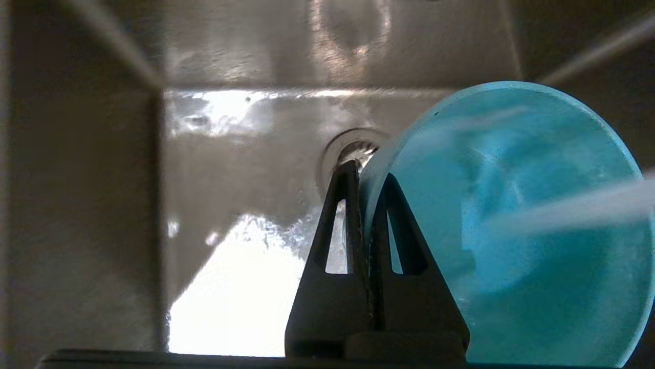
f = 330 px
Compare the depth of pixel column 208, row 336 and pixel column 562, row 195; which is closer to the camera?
pixel column 562, row 195
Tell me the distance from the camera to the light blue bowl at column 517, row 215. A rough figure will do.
175 mm
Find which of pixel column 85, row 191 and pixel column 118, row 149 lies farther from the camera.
pixel column 118, row 149
